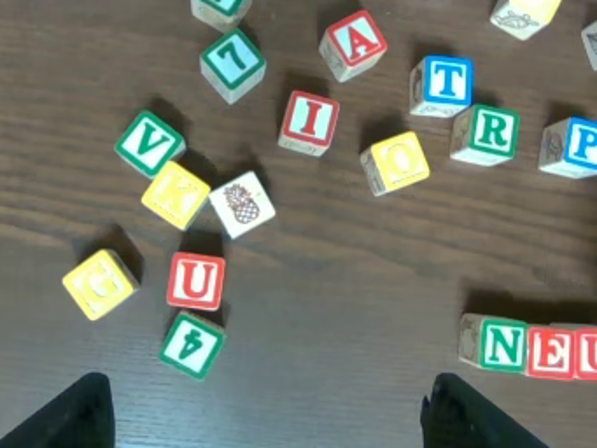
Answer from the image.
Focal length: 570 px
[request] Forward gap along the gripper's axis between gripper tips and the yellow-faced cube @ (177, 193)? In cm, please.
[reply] 23.0 centimeters
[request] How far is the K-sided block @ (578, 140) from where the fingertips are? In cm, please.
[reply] 33.5 centimeters
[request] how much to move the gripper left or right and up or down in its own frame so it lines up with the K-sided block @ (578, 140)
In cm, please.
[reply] right by 19.7 centimeters, down by 4.8 centimeters
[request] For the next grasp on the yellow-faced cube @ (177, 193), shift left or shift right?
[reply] left
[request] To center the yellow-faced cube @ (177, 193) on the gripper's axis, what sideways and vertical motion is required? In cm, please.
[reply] left by 5.1 centimeters, down by 6.8 centimeters
